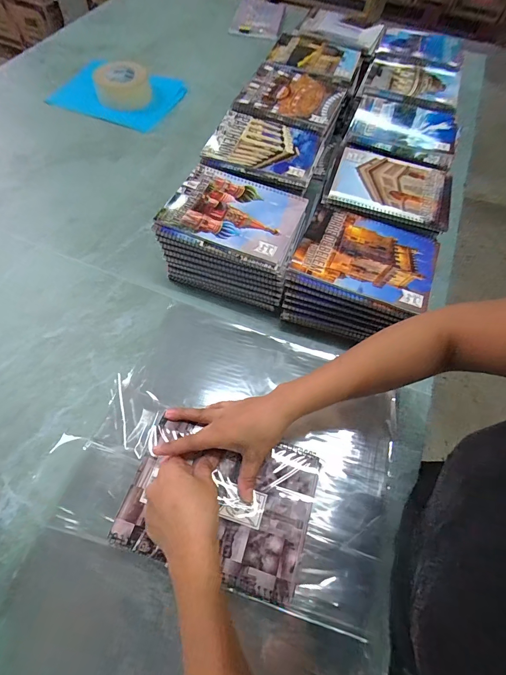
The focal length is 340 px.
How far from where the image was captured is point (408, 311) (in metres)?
0.47

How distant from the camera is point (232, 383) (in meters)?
0.53

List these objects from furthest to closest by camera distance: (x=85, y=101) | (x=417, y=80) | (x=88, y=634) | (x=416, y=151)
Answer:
1. (x=85, y=101)
2. (x=417, y=80)
3. (x=416, y=151)
4. (x=88, y=634)

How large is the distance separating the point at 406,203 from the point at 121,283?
505 millimetres

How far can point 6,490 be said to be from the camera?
42.5 centimetres

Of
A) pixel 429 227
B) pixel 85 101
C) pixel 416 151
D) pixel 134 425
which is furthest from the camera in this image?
pixel 85 101

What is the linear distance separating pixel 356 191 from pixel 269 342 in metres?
0.29

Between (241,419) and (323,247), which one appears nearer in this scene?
(241,419)

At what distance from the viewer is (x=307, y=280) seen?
485 mm

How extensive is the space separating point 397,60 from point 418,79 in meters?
0.10

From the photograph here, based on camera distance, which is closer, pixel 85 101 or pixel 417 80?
pixel 417 80

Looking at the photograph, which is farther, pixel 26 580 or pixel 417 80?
pixel 417 80

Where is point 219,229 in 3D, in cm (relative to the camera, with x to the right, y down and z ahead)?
(-5.0, -16.1, 50.4)

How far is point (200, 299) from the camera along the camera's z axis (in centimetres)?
58.4

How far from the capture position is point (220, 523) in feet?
1.22

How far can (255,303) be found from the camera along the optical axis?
0.57m

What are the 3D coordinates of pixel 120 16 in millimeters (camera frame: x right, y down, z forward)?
(-458, -1107, 1170)

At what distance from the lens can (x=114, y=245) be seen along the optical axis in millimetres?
634

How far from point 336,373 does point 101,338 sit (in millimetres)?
374

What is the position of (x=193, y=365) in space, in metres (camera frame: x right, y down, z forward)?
(-0.094, 0.044, 0.530)

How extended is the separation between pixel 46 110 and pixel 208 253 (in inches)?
29.12

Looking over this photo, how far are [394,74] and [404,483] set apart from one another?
884 millimetres

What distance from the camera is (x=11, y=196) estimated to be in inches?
26.81
